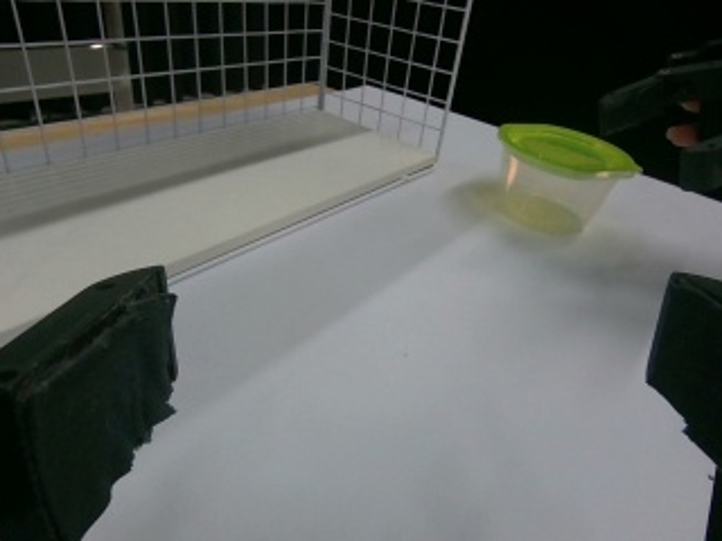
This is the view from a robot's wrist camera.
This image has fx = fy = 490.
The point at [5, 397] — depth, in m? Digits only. 0.053
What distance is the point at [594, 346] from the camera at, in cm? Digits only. 28.3
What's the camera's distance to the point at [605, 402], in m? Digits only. 0.246
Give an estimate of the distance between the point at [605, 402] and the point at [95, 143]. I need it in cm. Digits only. 41.5
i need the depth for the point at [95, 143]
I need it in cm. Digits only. 40.4
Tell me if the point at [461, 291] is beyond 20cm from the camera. yes
